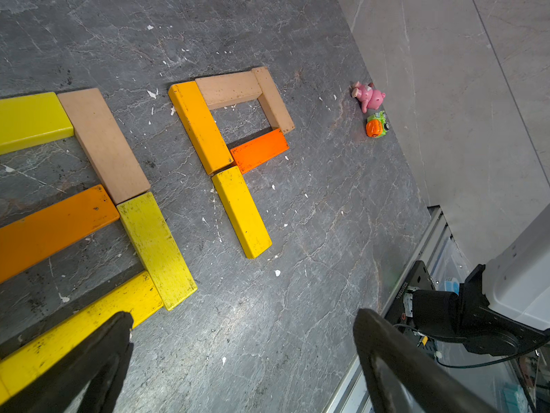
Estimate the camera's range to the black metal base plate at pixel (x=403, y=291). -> Somewhere near 38.9 cm.
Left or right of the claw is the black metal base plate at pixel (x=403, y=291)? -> Right, no doubt.
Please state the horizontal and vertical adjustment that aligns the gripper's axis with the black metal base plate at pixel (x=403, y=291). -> Go 27.0 cm right and 22.0 cm down.
